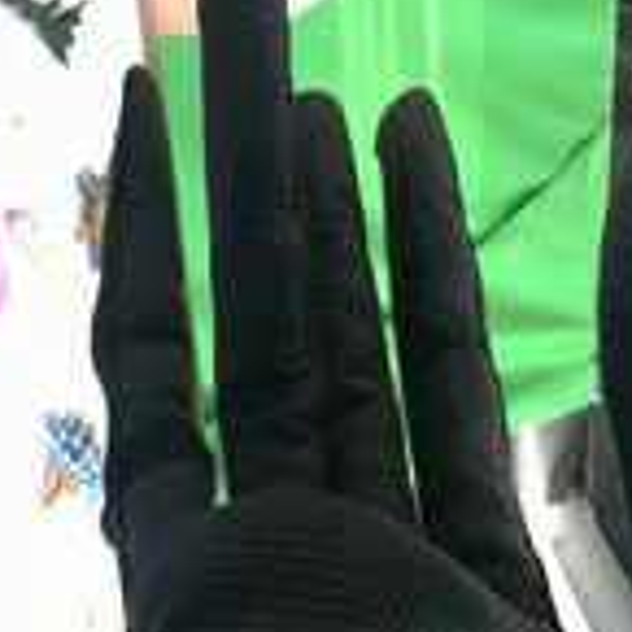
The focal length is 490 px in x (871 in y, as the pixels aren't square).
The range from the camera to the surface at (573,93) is 1.480 metres.
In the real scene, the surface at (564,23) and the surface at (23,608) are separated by 1.615 metres, point to point.
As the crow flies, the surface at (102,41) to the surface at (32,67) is 0.097 metres.
